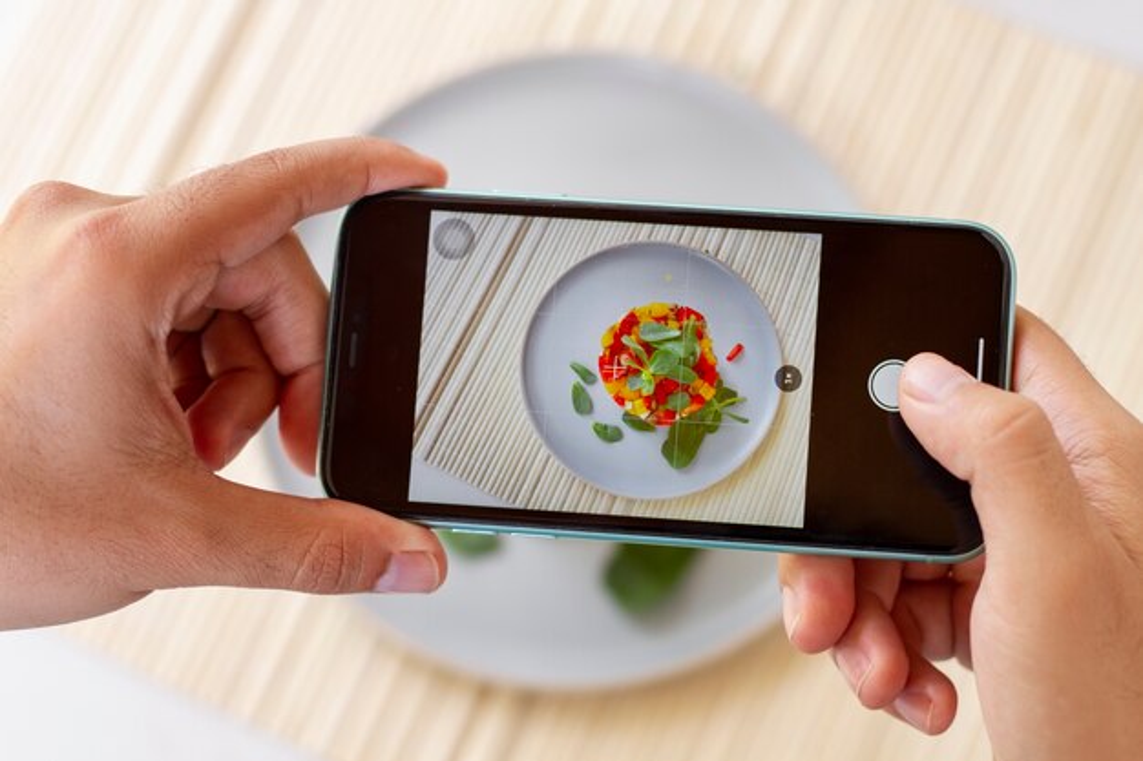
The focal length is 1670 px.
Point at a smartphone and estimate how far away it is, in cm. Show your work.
Pixel: (654, 371)
Edge pixels: (331, 360), (1005, 382)
Span in pixels = √((1005 - 331)² + (382 - 360)²) = 674 px
Real span ≈ 14.9 cm
Depth = focal length × real span / span in pixels = 1670 × 14.9 / 674 = 36.9 cm
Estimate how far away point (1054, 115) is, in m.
0.446
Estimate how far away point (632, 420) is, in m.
0.369
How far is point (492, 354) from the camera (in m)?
0.372
